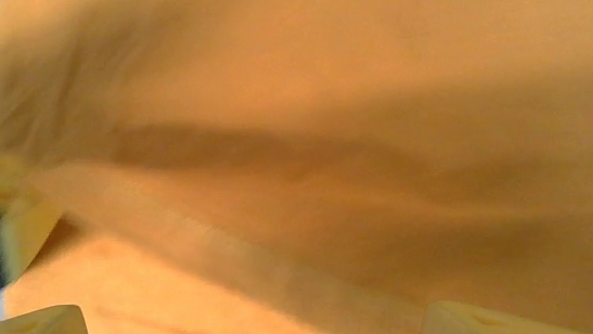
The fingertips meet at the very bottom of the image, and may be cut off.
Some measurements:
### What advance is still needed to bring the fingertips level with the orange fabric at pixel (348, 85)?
~0.127 metres.

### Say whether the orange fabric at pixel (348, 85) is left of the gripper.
No.

